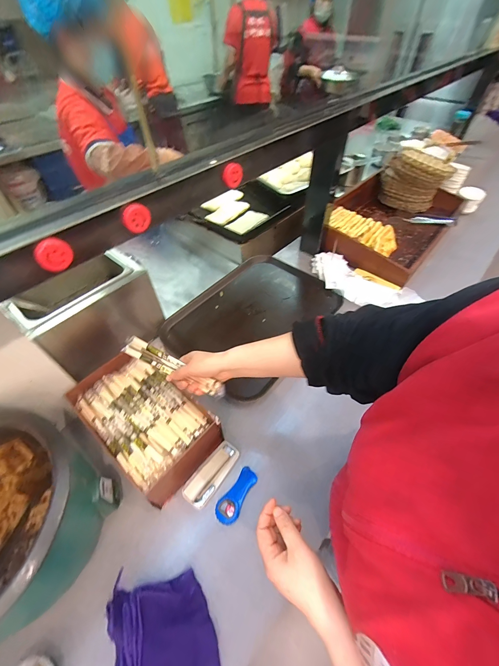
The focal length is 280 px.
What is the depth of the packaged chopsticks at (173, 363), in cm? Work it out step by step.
Edge pixels: (125, 342), (224, 393)
Actual size ~ 21.1 cm
Size in pixels = sqrt((224 - 125)**2 + (393 - 342)**2) = 111 px
Depth = focal length * actual size / size in pixels = 280 * 21.1 / 111 = 53.2 cm
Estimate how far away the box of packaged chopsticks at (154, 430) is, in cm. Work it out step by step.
Edge pixels: (91, 373), (190, 477)
Actual size ~ 31.3 cm
Size in pixels = sqrt((190 - 91)**2 + (477 - 373)**2) = 144 px
Depth = focal length * actual size / size in pixels = 280 * 31.3 / 144 = 60.9 cm
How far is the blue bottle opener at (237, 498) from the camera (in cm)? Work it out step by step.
Edge pixels: (250, 468), (221, 523)
Actual size ~ 12.4 cm
Size in pixels = sqrt((250 - 221)**2 + (523 - 468)**2) = 62 px
Depth = focal length * actual size / size in pixels = 280 * 12.4 / 62 = 56.0 cm
